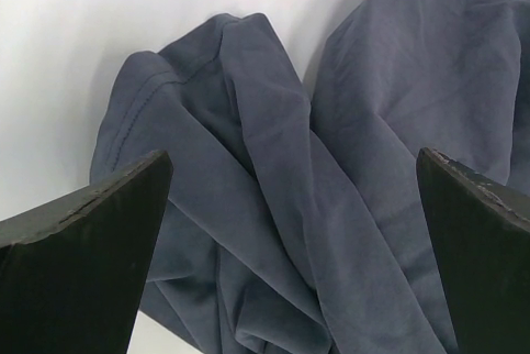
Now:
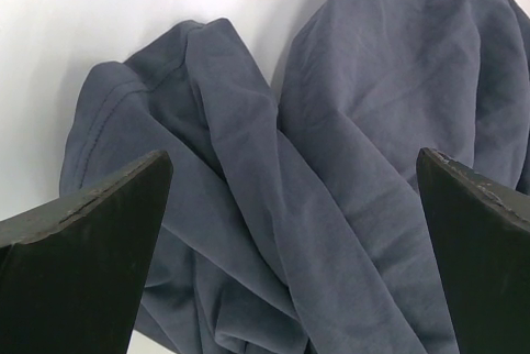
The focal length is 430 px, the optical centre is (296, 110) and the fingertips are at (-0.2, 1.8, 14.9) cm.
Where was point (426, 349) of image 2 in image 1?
out of view
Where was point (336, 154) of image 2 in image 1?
[369, 157]
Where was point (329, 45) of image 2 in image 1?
[366, 46]
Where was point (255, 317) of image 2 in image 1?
[277, 317]
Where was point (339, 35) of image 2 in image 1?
[376, 36]
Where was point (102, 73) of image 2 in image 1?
[137, 62]
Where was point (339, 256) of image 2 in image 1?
[369, 262]
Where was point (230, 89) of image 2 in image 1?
[264, 85]
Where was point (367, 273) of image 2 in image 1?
[396, 281]
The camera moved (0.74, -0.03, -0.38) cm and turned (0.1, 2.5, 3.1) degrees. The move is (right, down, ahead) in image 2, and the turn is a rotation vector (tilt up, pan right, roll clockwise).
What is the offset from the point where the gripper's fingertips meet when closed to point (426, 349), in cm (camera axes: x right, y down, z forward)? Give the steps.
Match in image 1: out of view, so can't triangulate
Depth by eye ≈ 17.9 cm
Right of the camera = (x - centre x) * depth / focal length = (426 - 296) * 17.9 / 430 = 5.4 cm
Down from the camera = (y - centre y) * depth / focal length = (349 - 110) * 17.9 / 430 = 9.9 cm
From the fingertips = (right, down, depth) - fingertips = (5.4, 9.9, 17.9) - (-0.2, 1.8, 14.9) = (5.6, 8.1, 3.0) cm
Between the fingers? no
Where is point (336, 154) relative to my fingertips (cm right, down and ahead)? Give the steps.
Match in image 1: (369, 157)
Lens distortion: small
Corrected for the turn = (369, 157) rotated by (-0.1, -2.5, -3.1) degrees = (352, 154)
Parallax in x = 352 - 336 = 16 px
Pixels from centre = 352 - 296 = 56 px
Depth = (focal length * move right - pixels from centre * move ahead) / parallax = (430 * 0.74 - 56 * (-0.38)) / 16 = (318.2 - (-21.28)) / 16 = 339.48 / 16 = 21.2 cm
Right of the camera = (x - centre x) * depth / focal length = (336 - 296) * 21.2 / 430 = 2.0 cm
Down from the camera = (y - centre y) * depth / focal length = (154 - 110) * 21.2 / 430 = 2.2 cm
From the fingertips = (right, down, depth) - fingertips = (2.0, 2.2, 21.2) - (-0.2, 1.8, 14.9) = (2.2, 0.4, 6.3) cm
Between the fingers? no
